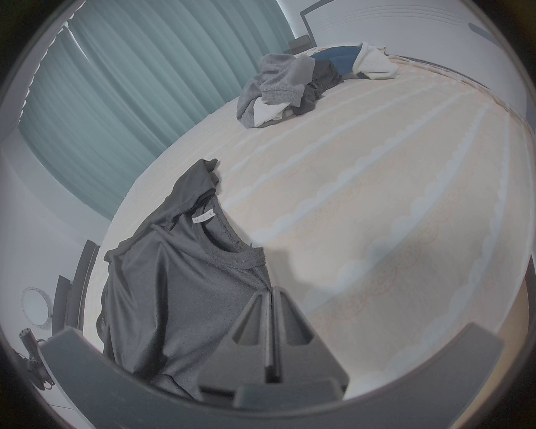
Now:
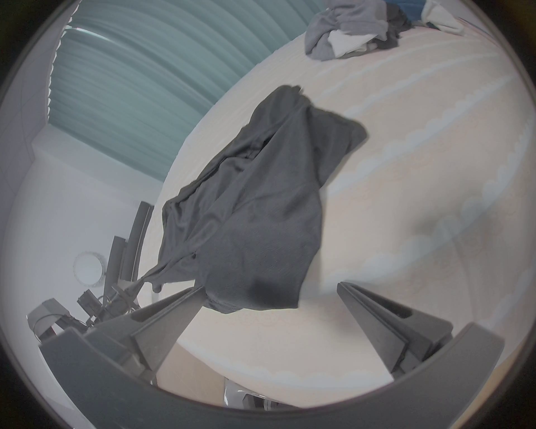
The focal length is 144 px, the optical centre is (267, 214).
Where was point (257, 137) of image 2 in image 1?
[170, 212]
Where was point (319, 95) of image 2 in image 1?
[228, 170]
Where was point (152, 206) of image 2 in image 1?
[97, 246]
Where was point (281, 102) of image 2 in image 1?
[192, 181]
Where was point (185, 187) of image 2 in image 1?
[123, 242]
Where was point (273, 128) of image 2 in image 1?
[183, 207]
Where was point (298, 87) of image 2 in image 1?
[215, 160]
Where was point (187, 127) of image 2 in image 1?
[140, 167]
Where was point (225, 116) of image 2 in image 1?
[167, 170]
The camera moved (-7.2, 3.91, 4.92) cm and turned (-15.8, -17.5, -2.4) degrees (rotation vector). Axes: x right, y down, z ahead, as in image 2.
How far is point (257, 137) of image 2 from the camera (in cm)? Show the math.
Same point in image 1: (170, 212)
Lens distortion: too large to triangulate
Depth ~ 19.1 cm
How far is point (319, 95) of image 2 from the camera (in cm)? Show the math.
Same point in image 1: (228, 170)
Lens distortion: too large to triangulate
Depth ~ 17.2 cm
